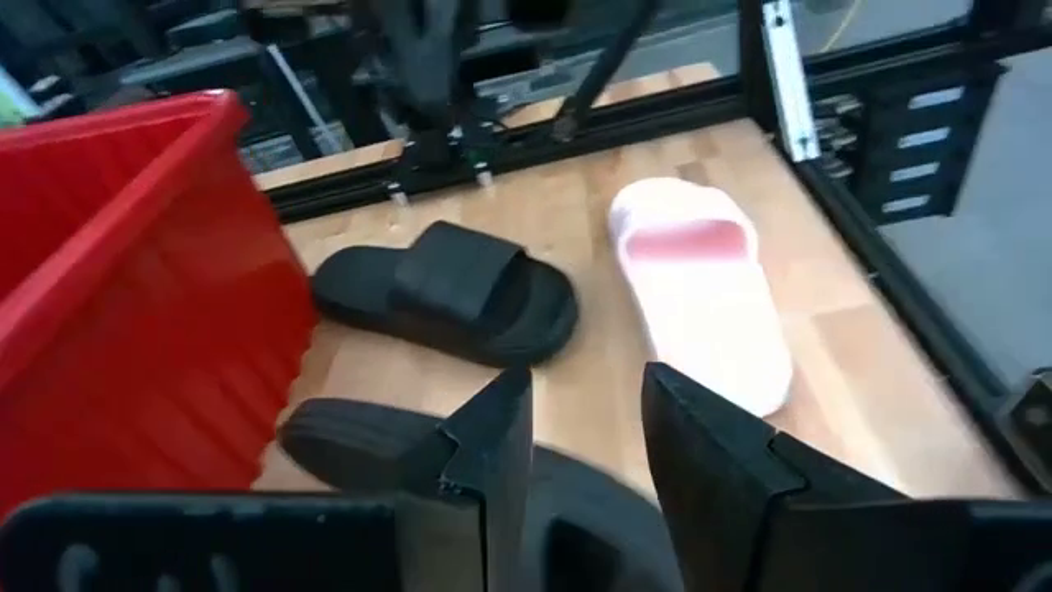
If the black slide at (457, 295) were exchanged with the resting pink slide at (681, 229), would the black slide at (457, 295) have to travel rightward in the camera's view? yes
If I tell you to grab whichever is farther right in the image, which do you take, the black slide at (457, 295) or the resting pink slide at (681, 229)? the resting pink slide
